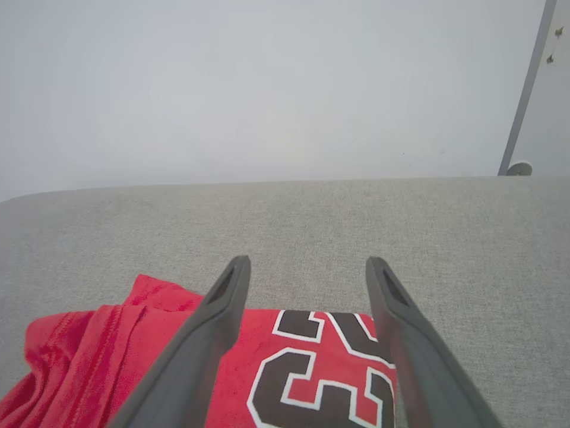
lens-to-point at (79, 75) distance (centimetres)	56.3
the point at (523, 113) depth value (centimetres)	43.0
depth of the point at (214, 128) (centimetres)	57.3
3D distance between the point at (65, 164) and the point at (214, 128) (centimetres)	42.1
